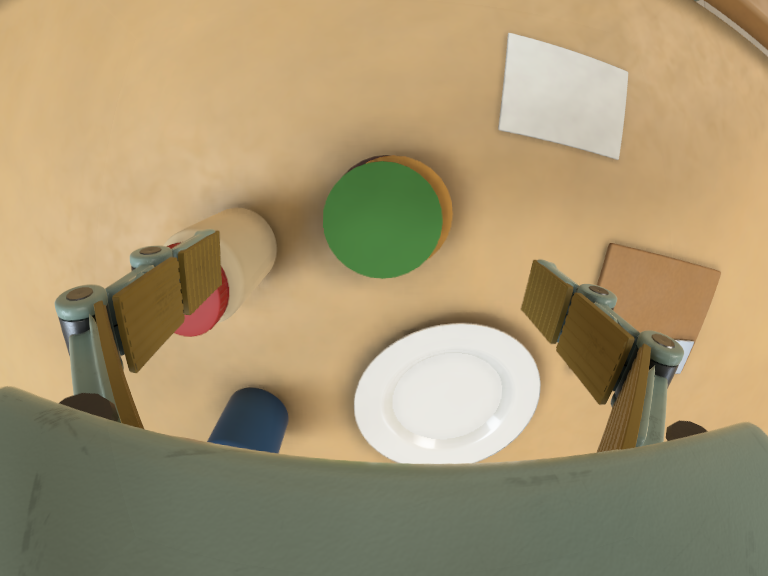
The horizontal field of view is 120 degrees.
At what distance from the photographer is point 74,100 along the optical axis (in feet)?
0.92

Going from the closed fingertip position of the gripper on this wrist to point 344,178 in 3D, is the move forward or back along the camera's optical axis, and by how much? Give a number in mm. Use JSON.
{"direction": "forward", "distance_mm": 87}

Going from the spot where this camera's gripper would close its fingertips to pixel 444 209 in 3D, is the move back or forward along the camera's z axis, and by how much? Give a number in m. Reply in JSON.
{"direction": "forward", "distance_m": 0.106}

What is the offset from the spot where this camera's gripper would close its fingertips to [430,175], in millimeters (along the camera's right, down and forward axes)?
(43, -84, 95)

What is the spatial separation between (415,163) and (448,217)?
54mm

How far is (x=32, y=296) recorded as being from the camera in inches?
14.72

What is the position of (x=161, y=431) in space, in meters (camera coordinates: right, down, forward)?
(-0.335, 0.216, 0.455)

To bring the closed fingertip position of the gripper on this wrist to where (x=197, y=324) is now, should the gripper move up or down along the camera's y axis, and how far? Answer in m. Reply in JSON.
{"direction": "down", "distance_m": 0.036}

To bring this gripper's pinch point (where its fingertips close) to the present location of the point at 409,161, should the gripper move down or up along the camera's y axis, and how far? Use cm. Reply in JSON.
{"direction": "up", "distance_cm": 9.5}

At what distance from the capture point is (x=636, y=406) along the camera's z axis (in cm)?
7.7

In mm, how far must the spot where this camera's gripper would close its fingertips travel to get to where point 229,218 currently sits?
164

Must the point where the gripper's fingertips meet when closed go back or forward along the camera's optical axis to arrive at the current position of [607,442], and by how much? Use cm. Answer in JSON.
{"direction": "back", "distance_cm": 11.2}

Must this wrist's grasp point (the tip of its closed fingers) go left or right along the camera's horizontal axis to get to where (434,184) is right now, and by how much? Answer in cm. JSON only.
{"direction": "right", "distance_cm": 4.6}

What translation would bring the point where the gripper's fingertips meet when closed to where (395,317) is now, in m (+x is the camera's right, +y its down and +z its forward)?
(0.016, 0.040, 0.181)

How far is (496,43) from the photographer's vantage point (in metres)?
0.28

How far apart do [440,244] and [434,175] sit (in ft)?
0.20

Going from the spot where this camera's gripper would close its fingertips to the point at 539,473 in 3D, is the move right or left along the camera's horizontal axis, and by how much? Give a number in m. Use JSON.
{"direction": "right", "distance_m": 0.019}

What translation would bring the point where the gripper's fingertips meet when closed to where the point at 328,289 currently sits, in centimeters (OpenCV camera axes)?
(-5.2, 1.1, 17.0)

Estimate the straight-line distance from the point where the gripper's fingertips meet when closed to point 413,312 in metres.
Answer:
0.19
